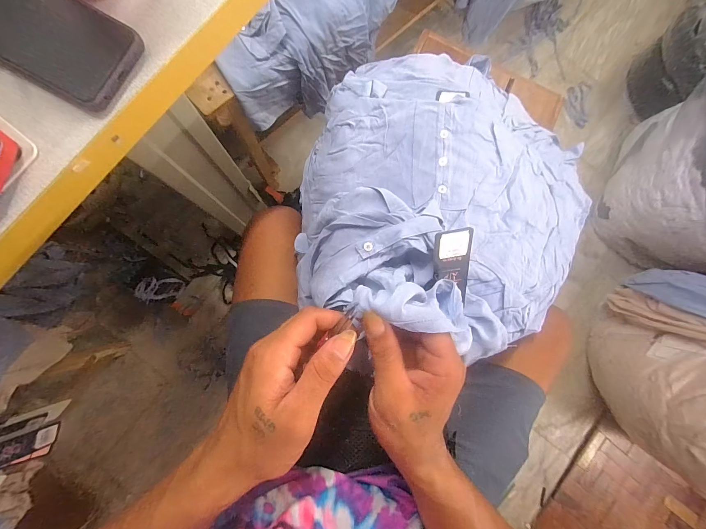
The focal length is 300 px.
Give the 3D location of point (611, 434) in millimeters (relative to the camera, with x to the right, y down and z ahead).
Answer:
(867, 570, 1015)

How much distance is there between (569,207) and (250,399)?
522 mm

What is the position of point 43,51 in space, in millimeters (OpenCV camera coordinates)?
(-308, -212, 301)

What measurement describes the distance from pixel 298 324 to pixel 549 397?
1.140 metres

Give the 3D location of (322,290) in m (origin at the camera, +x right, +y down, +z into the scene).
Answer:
(-0.036, 0.030, 0.352)

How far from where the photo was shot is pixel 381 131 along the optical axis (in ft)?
1.405

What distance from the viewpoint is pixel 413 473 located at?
0.243 meters

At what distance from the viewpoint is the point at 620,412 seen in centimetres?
87.9

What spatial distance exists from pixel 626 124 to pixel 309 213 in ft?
4.482

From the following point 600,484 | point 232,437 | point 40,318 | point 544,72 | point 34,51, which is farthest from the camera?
point 544,72

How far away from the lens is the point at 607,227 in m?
1.046

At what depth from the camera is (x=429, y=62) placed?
0.456 meters

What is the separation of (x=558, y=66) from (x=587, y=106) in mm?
186

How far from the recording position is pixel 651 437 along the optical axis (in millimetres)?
777

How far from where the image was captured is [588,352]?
3.385ft

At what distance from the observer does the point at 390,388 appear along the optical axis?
8.81 inches

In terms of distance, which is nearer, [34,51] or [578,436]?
[34,51]

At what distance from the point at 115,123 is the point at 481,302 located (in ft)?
1.439

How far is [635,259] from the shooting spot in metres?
1.042

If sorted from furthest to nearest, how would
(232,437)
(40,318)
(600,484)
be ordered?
(600,484) > (40,318) > (232,437)

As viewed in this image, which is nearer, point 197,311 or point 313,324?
point 313,324

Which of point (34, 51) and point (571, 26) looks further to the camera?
point (571, 26)

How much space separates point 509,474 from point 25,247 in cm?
62.1
